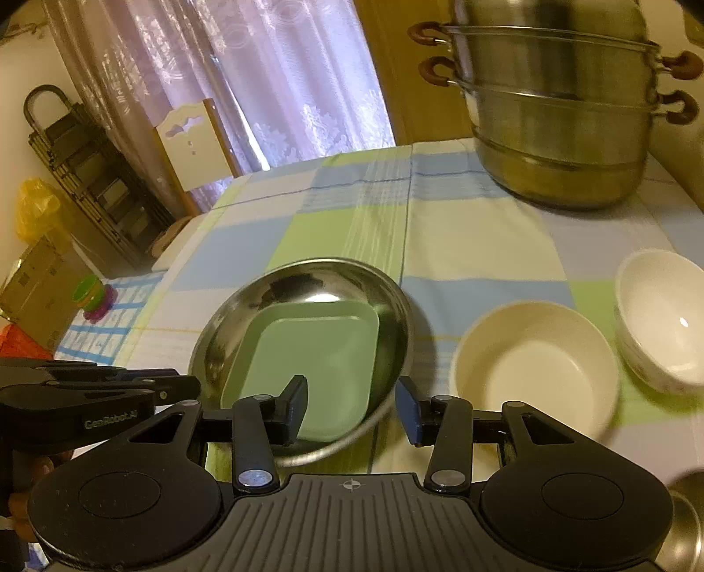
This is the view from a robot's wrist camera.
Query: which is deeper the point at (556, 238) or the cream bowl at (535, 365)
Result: point at (556, 238)
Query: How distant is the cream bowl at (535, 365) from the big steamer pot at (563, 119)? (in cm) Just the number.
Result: 25.1
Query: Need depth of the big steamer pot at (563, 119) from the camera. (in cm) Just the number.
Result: 24.5
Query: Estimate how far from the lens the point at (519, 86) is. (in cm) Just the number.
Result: 25.3
